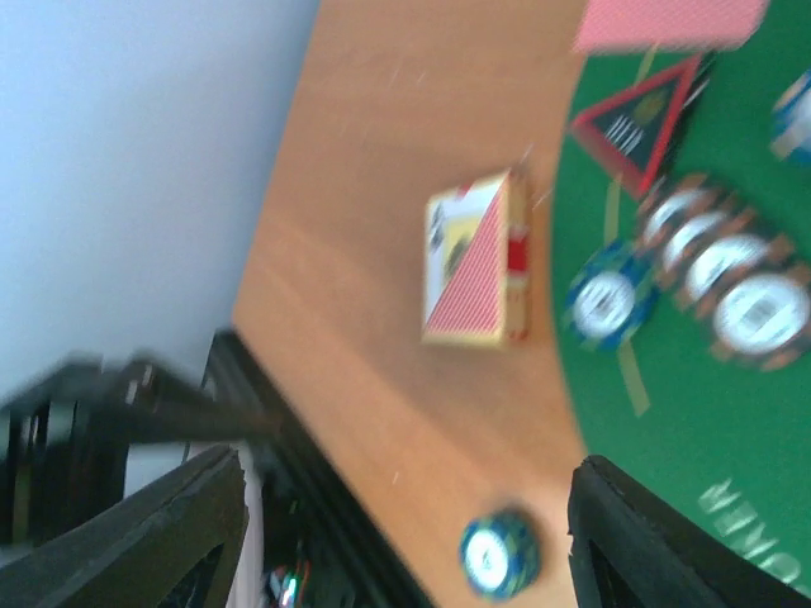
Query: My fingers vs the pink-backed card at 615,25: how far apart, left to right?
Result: 10.2 centimetres right.
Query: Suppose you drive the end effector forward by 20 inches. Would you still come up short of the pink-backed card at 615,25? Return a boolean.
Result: False
